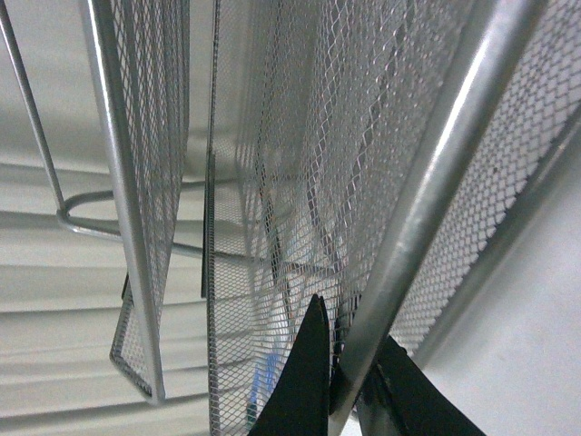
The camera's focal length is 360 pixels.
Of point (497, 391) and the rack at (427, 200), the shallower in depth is the rack at (427, 200).
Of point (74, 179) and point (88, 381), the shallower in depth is point (74, 179).
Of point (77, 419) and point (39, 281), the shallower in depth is point (39, 281).
